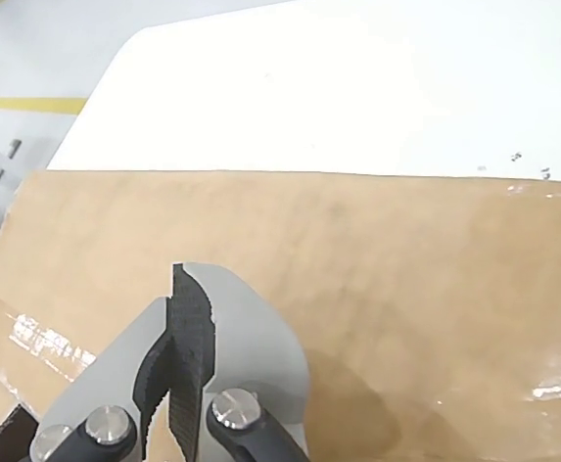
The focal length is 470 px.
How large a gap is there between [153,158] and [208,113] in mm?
79

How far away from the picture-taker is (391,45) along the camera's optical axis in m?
0.399

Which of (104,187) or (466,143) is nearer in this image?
(104,187)

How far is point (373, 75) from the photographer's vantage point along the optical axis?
15.56 inches

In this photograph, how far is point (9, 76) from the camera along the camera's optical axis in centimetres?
322.7

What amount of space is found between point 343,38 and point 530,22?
0.146m

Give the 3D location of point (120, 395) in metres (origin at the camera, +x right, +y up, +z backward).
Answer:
(-0.031, -0.032, -0.084)

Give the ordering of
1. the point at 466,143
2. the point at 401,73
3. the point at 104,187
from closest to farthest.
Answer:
the point at 104,187 < the point at 466,143 < the point at 401,73

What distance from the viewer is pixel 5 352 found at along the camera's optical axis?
0.184 meters

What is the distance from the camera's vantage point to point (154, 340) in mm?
99

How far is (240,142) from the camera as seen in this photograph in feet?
1.466

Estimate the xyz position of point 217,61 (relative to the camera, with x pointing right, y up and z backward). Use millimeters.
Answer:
(-72, 183, -537)

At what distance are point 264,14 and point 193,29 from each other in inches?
4.82

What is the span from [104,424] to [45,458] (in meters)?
0.011

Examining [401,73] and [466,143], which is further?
[401,73]

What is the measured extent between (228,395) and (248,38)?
49.8 cm

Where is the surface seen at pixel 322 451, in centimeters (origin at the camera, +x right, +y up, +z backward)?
(1.0, -5.3, -11.1)

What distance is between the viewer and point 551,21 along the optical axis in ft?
1.081

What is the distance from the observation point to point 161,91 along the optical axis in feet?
1.909

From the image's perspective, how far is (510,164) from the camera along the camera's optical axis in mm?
300

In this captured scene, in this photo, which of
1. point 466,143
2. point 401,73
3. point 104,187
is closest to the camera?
point 104,187

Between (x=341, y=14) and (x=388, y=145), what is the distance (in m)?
0.165
